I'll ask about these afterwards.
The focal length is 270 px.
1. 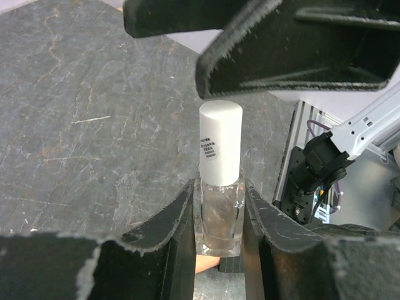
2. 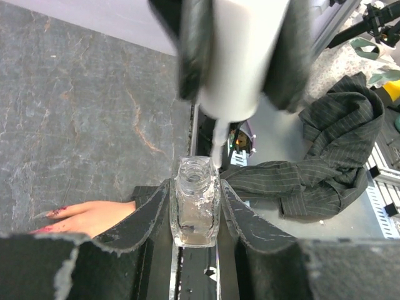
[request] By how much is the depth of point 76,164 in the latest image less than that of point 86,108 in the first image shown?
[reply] 8.1 cm.
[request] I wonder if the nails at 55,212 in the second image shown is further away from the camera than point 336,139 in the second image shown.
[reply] No.
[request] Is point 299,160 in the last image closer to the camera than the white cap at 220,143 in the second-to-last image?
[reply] No.
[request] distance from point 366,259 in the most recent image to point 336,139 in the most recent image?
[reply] 71.2 cm.
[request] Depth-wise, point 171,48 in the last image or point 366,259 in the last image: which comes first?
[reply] Point 366,259 in the last image.
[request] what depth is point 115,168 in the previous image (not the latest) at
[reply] 48.6 cm.
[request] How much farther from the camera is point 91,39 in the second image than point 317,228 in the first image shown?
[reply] 18.2 cm.
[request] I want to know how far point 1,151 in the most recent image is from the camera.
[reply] 43.2 cm.
